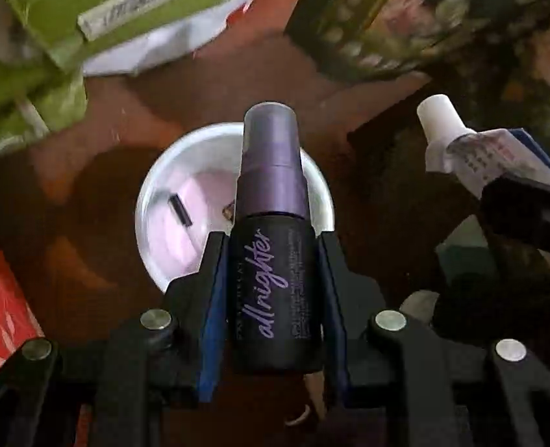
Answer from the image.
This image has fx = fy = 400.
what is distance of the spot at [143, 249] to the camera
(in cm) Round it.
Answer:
It's roughly 35 centimetres from the lens.
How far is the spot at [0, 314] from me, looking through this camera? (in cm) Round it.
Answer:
I'd say 38 centimetres.
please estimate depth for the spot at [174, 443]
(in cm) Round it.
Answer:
Close to 54 centimetres.
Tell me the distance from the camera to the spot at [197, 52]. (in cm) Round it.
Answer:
It's 56 centimetres away.
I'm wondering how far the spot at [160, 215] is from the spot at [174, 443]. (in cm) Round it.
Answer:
Just about 36 centimetres.
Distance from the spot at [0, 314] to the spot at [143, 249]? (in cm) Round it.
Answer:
I get 22 centimetres.
